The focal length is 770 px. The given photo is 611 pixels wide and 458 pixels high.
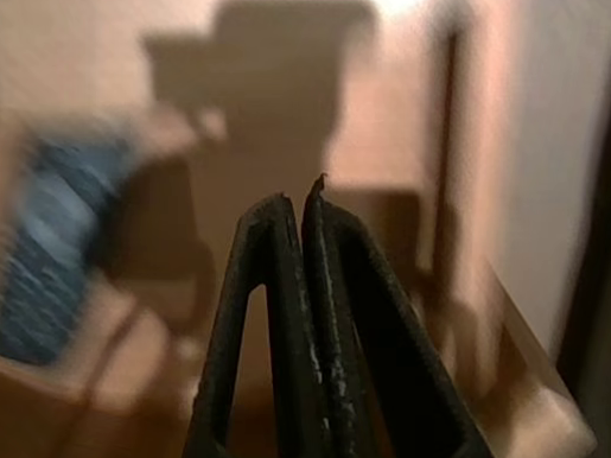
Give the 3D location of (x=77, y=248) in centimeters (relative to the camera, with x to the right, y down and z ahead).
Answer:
(-10.5, 0.9, 34.2)

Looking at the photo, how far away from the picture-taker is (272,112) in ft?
1.088

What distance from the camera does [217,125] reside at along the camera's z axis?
335 mm

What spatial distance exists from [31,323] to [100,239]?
5.5 cm

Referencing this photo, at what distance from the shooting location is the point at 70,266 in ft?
1.131

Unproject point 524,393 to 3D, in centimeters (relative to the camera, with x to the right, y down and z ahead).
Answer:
(8.7, 6.6, 32.2)

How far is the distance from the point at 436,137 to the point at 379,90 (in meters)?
0.031

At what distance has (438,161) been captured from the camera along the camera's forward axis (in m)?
0.334

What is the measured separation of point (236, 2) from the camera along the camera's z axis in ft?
0.774

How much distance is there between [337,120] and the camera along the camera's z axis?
1.088 ft

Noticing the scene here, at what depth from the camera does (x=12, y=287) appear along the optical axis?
34.9 cm

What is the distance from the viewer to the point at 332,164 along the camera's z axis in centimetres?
33.9

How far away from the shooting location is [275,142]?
335 millimetres

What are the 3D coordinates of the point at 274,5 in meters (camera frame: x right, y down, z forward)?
(-0.010, -0.069, 0.235)
